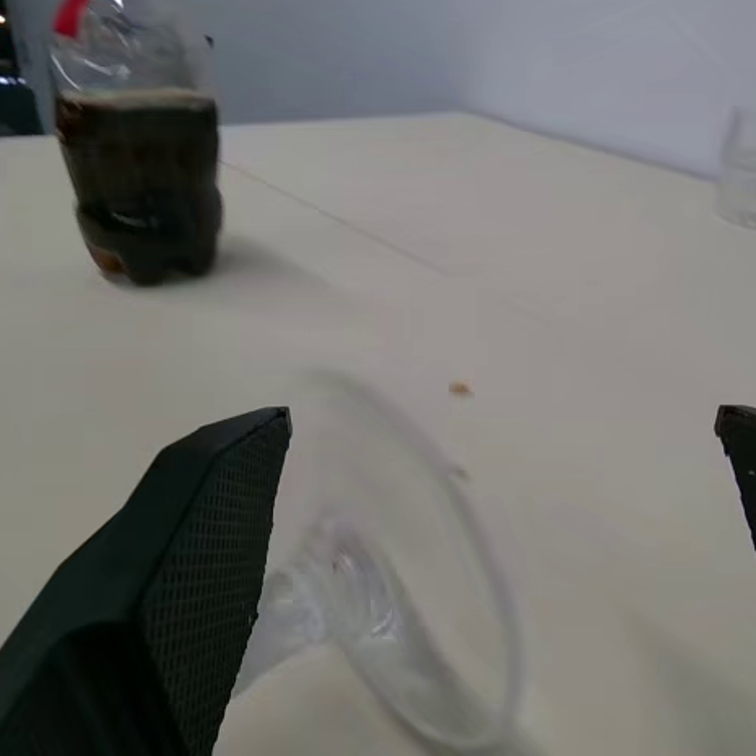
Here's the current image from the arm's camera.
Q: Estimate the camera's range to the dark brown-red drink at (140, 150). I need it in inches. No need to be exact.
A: around 10 inches
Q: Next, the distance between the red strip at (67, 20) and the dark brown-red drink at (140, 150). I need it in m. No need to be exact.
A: around 0.05 metres
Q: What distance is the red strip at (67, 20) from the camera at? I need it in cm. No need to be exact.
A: around 24 centimetres
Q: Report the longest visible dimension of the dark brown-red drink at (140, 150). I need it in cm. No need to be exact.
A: around 8 centimetres
